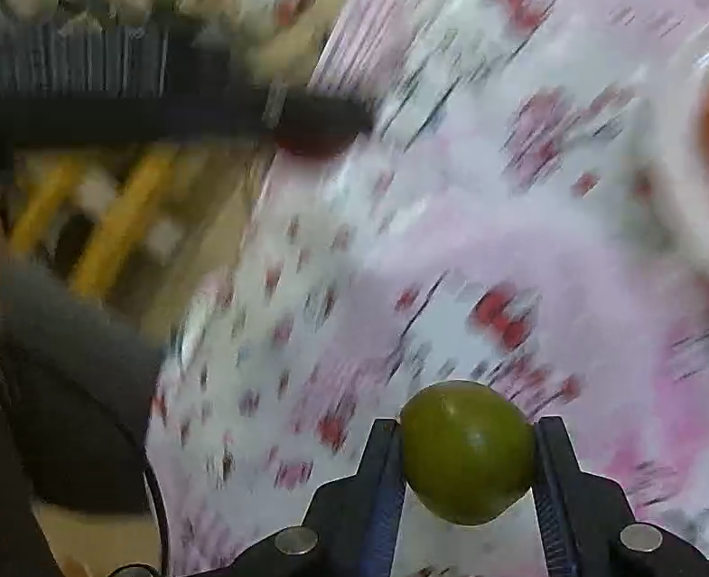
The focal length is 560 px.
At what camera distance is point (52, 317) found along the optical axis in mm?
288

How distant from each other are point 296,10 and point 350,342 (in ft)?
6.088

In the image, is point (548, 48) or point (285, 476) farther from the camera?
point (548, 48)

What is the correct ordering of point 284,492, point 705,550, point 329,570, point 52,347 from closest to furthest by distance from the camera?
1. point 329,570
2. point 705,550
3. point 284,492
4. point 52,347

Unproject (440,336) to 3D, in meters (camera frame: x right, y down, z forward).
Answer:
(0.032, 0.018, 0.206)

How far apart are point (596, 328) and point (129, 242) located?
4.622 feet

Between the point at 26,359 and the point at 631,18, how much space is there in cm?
35.6

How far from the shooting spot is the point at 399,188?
24.8 centimetres

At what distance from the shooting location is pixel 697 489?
13.3 cm

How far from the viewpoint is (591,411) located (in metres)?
0.165

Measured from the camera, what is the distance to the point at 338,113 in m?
0.150

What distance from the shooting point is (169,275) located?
1435 millimetres

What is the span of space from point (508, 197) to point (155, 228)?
4.483 feet

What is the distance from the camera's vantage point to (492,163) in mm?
236

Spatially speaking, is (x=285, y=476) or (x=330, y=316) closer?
(x=285, y=476)

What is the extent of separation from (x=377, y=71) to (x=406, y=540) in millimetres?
248

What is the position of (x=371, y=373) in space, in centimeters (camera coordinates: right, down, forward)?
(0.6, 3.2, 21.1)

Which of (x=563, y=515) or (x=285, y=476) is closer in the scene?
(x=563, y=515)

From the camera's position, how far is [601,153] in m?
0.209

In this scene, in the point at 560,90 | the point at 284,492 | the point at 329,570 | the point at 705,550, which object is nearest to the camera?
the point at 329,570

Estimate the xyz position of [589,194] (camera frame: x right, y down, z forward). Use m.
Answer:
(0.092, -0.038, 0.206)

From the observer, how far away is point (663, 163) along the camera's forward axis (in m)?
0.164

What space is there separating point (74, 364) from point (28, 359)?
1.11 inches
